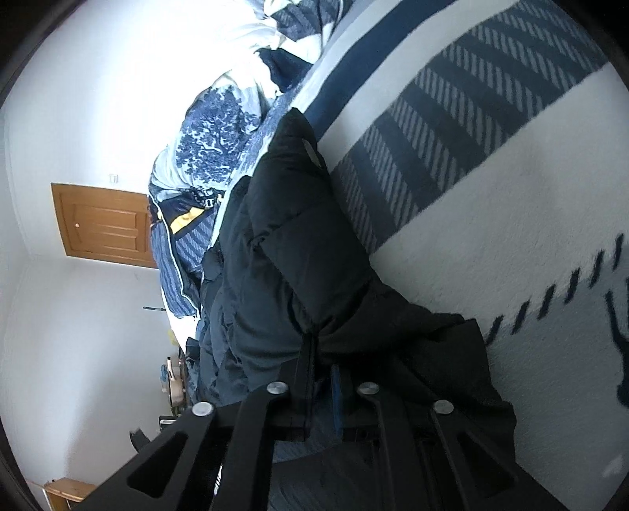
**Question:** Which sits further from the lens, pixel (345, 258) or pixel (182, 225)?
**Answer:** Pixel (182, 225)

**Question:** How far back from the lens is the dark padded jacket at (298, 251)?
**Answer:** 13.3 cm

